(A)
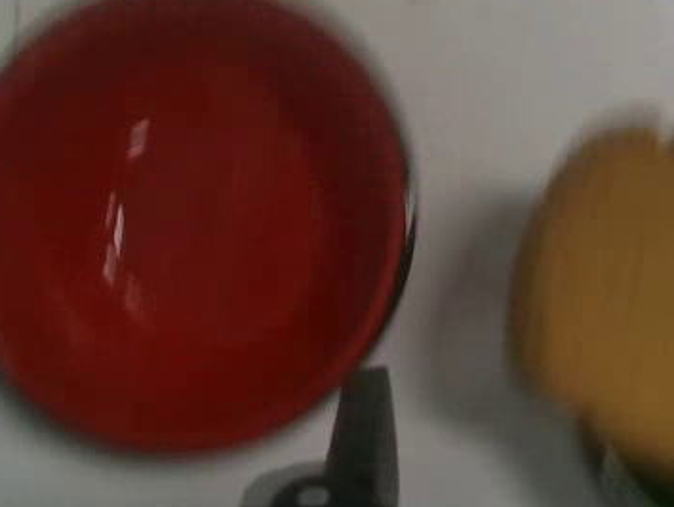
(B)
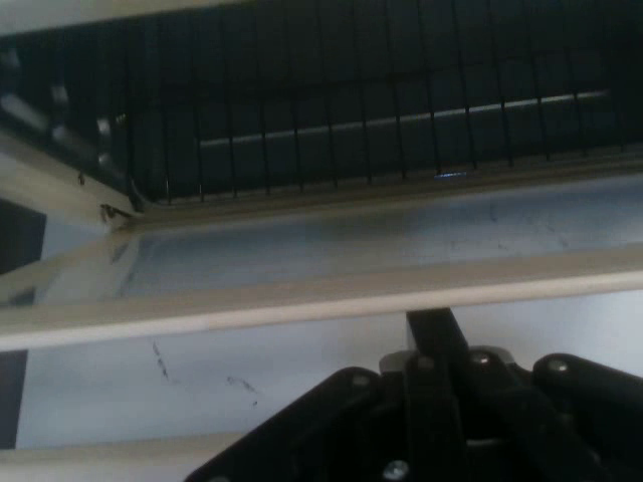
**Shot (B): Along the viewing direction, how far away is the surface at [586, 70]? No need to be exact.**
432mm

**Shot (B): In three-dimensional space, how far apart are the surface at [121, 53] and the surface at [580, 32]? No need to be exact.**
316mm

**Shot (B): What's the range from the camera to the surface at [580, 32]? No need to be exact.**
430mm

